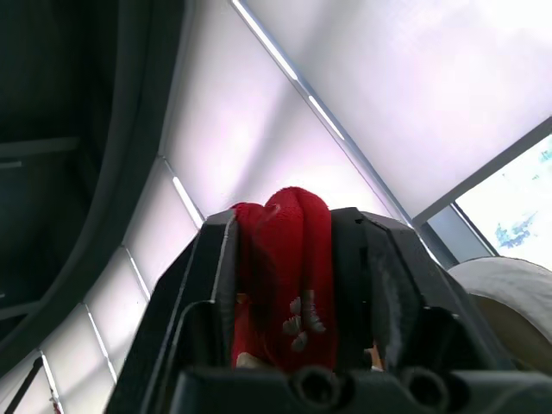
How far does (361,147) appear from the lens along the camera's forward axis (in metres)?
1.15

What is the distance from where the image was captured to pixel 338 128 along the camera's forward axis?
1182mm

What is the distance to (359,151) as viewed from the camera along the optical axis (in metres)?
1.16

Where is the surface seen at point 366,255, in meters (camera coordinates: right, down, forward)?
(0.024, 0.013, 0.085)

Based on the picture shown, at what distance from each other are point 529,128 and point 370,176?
17.80 inches

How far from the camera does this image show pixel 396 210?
3.619 feet

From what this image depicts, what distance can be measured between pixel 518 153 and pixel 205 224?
1007 mm

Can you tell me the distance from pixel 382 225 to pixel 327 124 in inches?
45.60

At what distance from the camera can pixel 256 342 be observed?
0.09 meters

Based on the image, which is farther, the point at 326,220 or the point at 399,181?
the point at 399,181

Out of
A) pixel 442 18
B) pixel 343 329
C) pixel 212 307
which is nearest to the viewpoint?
pixel 212 307

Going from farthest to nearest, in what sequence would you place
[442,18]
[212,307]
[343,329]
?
1. [442,18]
2. [343,329]
3. [212,307]

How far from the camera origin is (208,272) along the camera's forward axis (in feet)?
0.23

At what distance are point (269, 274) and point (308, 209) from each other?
2.0cm

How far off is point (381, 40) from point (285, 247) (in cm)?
106.0

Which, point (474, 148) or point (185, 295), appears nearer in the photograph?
point (185, 295)

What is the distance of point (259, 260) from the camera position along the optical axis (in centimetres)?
8.7

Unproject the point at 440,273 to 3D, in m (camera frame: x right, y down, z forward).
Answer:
(0.034, 0.014, 0.068)

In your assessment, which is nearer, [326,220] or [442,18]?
[326,220]

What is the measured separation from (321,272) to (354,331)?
0.69 inches

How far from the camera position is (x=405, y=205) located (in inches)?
43.67

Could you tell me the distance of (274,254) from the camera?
3.29 inches

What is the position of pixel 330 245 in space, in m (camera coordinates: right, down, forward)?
(0.015, 0.011, 0.089)
